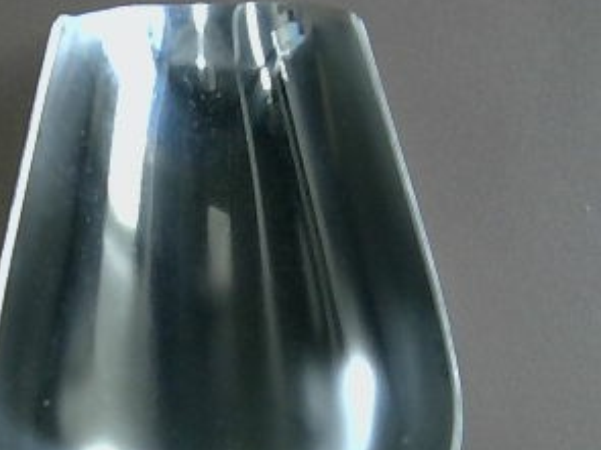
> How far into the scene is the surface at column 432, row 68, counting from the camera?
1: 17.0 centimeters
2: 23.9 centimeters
2: 23.9 centimeters
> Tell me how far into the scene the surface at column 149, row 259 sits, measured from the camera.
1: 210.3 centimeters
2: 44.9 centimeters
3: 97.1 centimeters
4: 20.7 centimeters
4: 20.7 centimeters
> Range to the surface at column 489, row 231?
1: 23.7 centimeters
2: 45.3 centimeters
1: 23.7 centimeters
